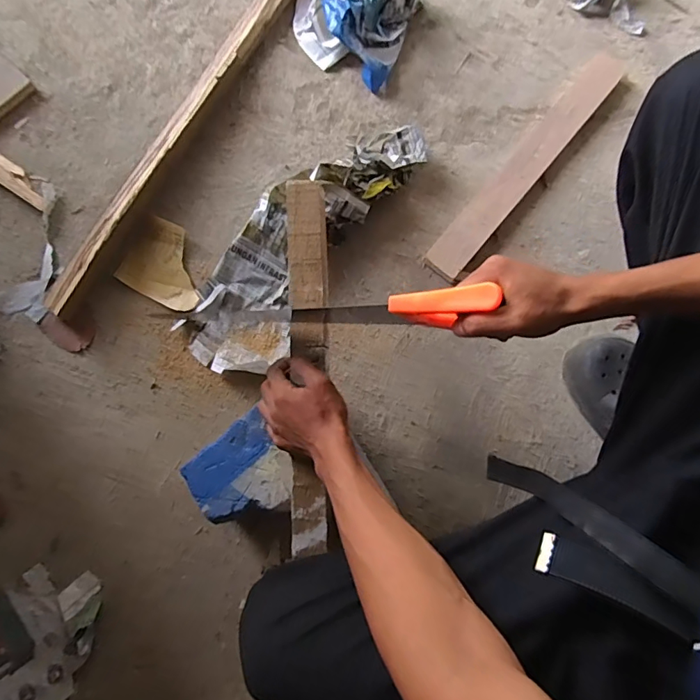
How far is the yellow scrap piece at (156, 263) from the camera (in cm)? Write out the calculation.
Edges: (125, 255), (199, 301)
Actual size ≈ 13.0 cm
Size in pixels = √((199 − 125)² + (301 − 255)²) = 87 px
Focal length ≈ 470 px
Distance from the camera = focal length × actual size / size in pixels = 470 × 13.0 / 87 = 70.2 cm
